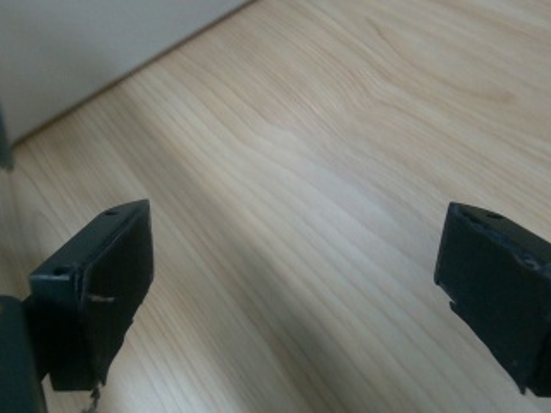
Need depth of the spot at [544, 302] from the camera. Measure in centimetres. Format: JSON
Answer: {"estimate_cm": 6.6}
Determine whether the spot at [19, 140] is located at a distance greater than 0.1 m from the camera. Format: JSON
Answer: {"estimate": true}
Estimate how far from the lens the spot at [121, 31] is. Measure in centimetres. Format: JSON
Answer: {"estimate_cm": 21.6}
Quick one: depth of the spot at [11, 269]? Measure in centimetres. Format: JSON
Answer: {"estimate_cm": 17.5}
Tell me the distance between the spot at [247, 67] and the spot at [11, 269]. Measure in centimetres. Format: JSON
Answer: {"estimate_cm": 16.9}
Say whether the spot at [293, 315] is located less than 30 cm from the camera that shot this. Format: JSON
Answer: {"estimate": true}
